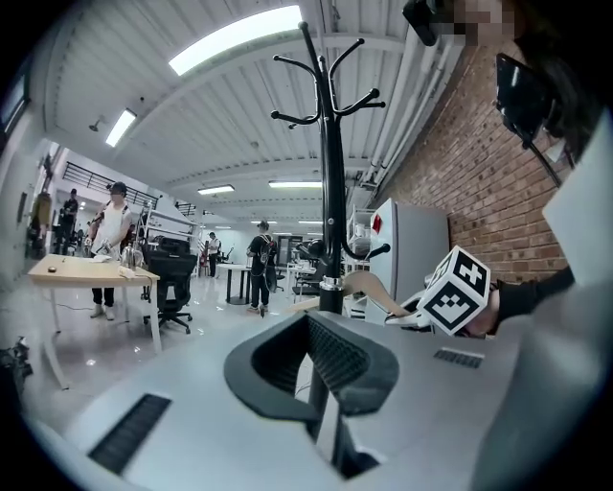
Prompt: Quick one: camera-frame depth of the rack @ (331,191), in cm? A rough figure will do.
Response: I'd estimate 27 cm.

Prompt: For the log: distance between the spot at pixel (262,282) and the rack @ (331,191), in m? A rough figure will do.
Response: It comes to 2.57 m.

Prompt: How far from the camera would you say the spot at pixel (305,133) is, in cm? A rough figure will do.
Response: It's roughly 195 cm from the lens.

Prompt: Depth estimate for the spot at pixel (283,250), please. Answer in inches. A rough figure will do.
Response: I'd estimate 190 in.

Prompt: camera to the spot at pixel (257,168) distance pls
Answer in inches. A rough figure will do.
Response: Approximately 106 in.

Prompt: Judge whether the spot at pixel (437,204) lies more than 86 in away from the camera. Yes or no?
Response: No.

